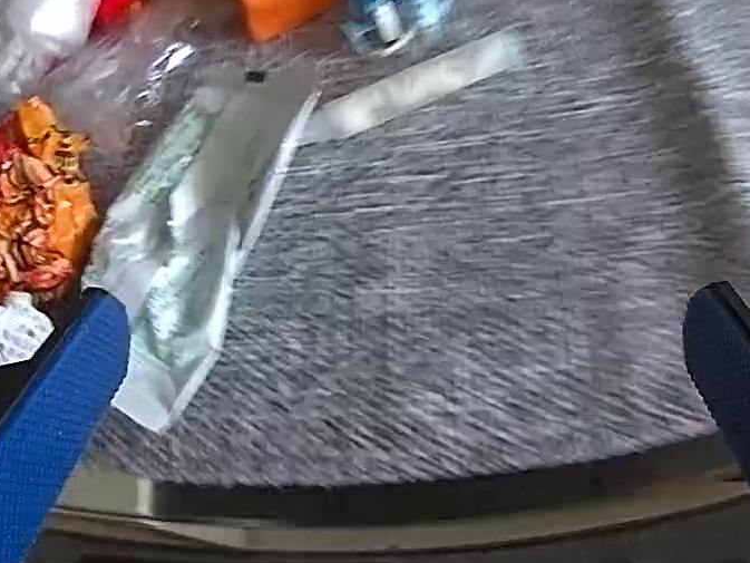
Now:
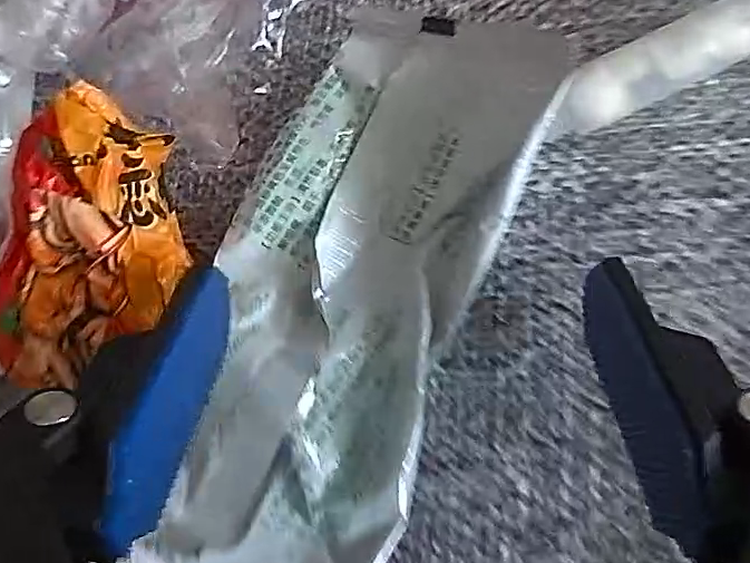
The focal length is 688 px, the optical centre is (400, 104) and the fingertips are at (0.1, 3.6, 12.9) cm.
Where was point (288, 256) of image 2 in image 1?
[155, 207]
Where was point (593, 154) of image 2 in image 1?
[348, 151]
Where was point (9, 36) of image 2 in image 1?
out of view
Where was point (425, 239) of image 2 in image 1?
[237, 200]
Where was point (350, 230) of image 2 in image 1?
[195, 194]
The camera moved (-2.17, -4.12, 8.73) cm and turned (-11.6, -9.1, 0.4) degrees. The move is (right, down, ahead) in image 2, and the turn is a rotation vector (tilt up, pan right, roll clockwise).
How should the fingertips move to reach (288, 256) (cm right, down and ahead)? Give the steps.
In image 1: (155, 207)
Lens distortion: small
With the camera's turn undone = (155, 207) rotated by (11.6, 9.1, -0.4) degrees = (275, 67)
Parallax in y = 67 − 256 = -189 px
Pixels from centre = 67 − 104 = -37 px
Depth = (focal length × move down − pixels from centre × move ahead) / parallax = (688 × (-4.12) − (-37) × 8.73) / (-189) = (-2834.56 − (-323.01)) / (-189) = -2511.55 / (-189) = 13.3 cm
Right of the camera = (x − centre x) × depth / focal length = (288 − 400) × 13.3 / 688 = -2.2 cm
Down from the camera = (y − centre y) × depth / focal length = (256 − 104) × 13.3 / 688 = 2.9 cm
From the fingertips = (right, down, depth) − fingertips = (-2.2, 2.9, 13.3) − (0.1, 3.6, 12.9) = (-2.3, -0.7, 0.4) cm
Between the fingers? maybe
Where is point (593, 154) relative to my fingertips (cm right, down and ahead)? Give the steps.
In image 1: (348, 151)
Lens distortion: small
With the camera's turn undone = (348, 151) rotated by (11.6, 9.1, -0.4) degrees = (458, 11)
Parallax in y = 11 − 154 = -143 px
Pixels from centre = 11 − 104 = -93 px
Depth = (focal length × move down − pixels from centre × move ahead) / parallax = (688 × (-4.12) − (-93) × 8.73) / (-143) = (-2834.56 − (-811.89)) / (-143) = -2022.67 / (-143) = 14.1 cm
Right of the camera = (x − centre x) × depth / focal length = (593 − 400) × 14.1 / 688 = 4.0 cm
Down from the camera = (y − centre y) × depth / focal length = (154 − 104) × 14.1 / 688 = 1.0 cm
From the fingertips = (right, down, depth) − fingertips = (4.0, 1.0, 14.1) − (0.1, 3.6, 12.9) = (3.9, -2.6, 1.2) cm
Between the fingers? no
